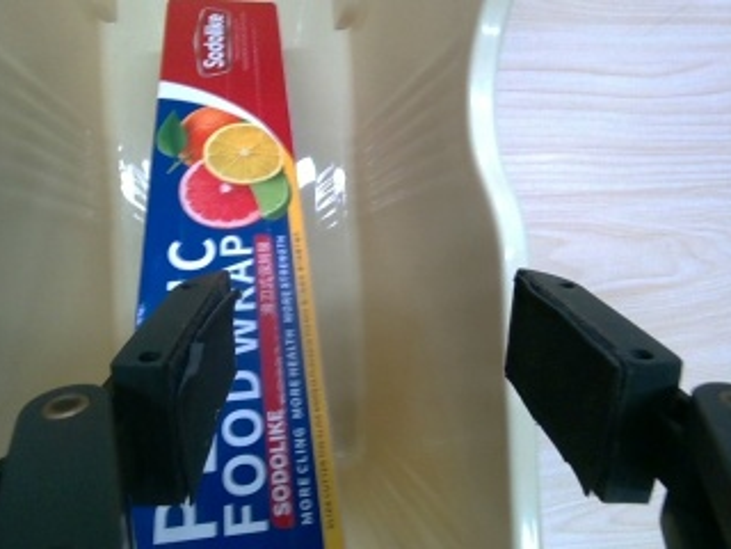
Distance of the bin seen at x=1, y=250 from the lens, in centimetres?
Somewhere near 14.6 cm.

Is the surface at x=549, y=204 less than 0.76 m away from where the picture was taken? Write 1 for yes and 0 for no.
1

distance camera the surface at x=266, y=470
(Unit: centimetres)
Roughly 12.9 cm.

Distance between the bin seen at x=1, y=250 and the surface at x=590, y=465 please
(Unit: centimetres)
Roughly 16.8 cm.

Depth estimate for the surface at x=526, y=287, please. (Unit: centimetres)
Estimated at 9.7 cm.

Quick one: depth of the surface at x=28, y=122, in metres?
About 0.168 m from the camera.

